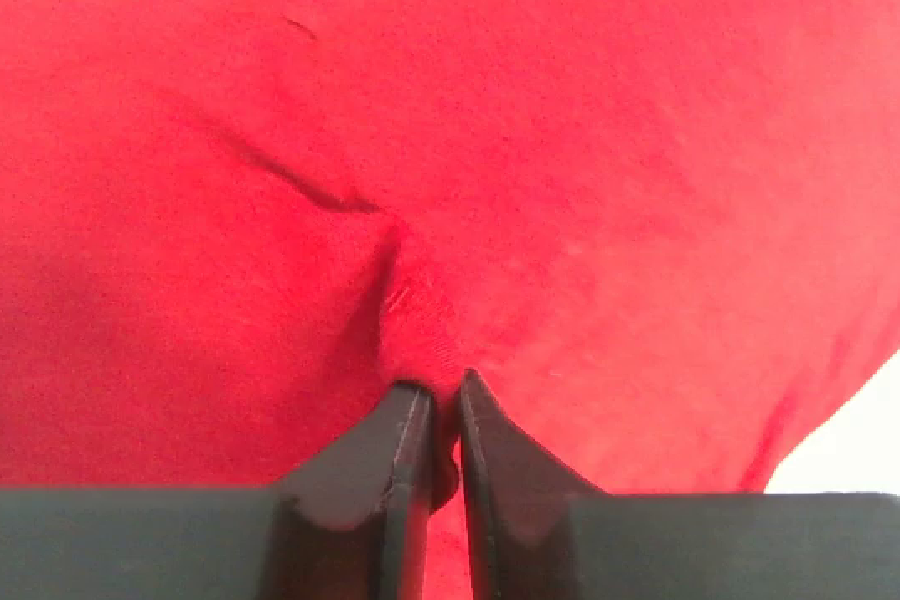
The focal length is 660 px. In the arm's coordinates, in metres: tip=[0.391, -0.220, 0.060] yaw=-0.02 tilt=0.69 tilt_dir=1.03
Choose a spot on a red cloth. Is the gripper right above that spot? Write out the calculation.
Red cloth: pixel (667, 138)
Where the gripper would land: (441, 378)
Gap right in the picture ~ 0.089 m
Gap up in the picture ~ 0.051 m
Picture right, in the arm's axes = (cos(yaw), sin(yaw)) = (cos(-0.02), sin(-0.02)) = (1.000, -0.020)
Picture up, in the arm's axes = (-sin(yaw), cos(yaw)) = (0.020, 1.000)
Move = gap right * picture right + gap up * picture up = 0.089 * (1.000, -0.020) + 0.051 * (0.020, 1.000) = (0.090, 0.049) m
Goal = tip + move = (0.391, -0.220) + (0.090, 0.049) = (0.481, -0.171) m
Distance to move = sqrt(0.090**2 + 0.049**2) = 0.102 m
Lined up (within 0.02 m)? 0.102 >= 0.02, so no
